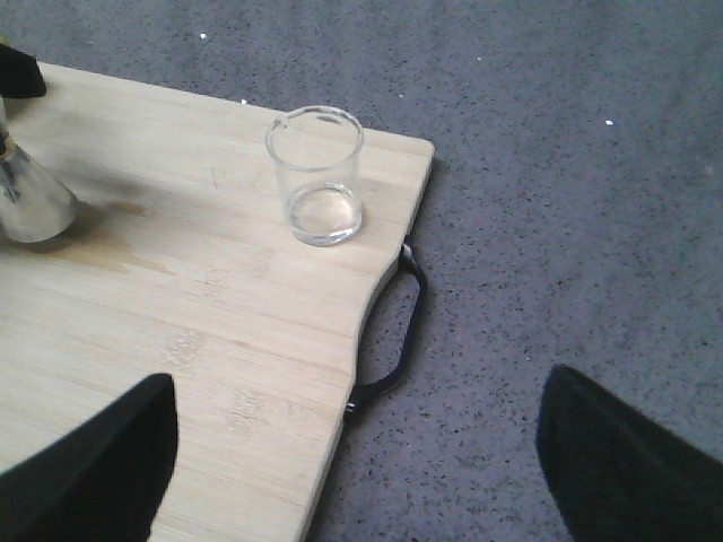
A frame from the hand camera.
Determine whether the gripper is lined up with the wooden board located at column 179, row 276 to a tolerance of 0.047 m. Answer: No.
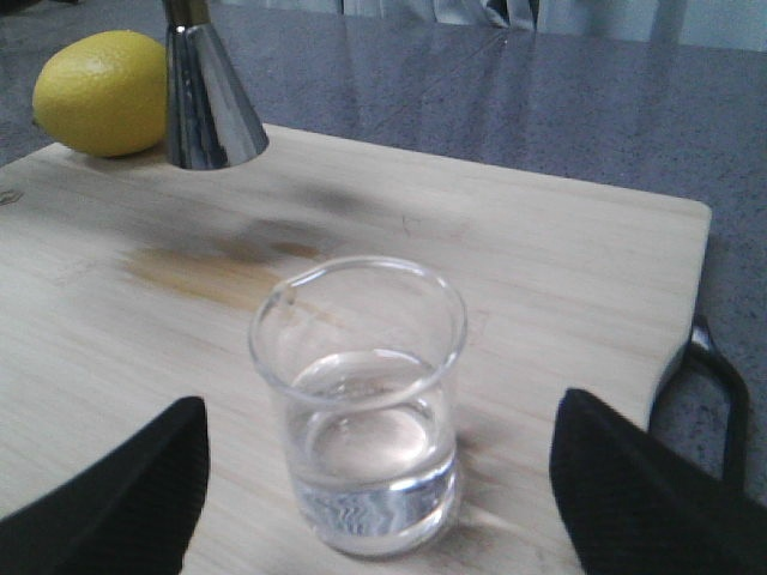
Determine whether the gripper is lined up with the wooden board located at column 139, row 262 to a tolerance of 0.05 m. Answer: No.
